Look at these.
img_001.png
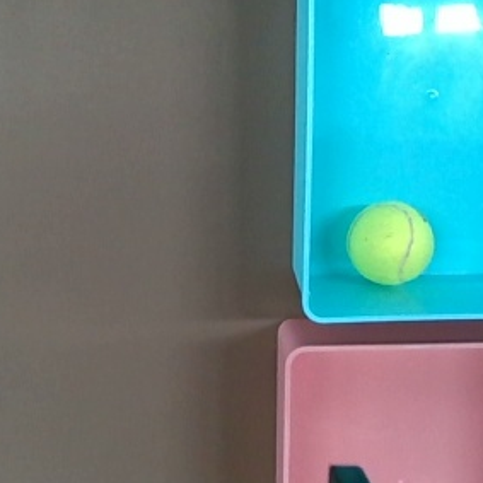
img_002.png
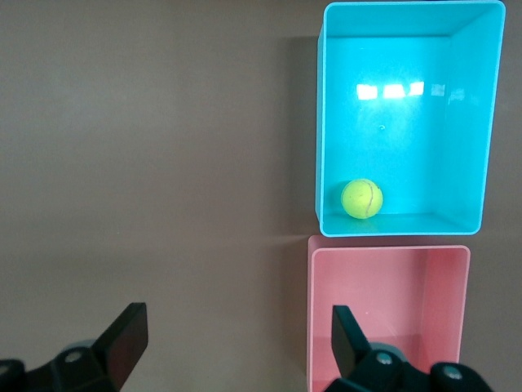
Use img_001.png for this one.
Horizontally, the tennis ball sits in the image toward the right.
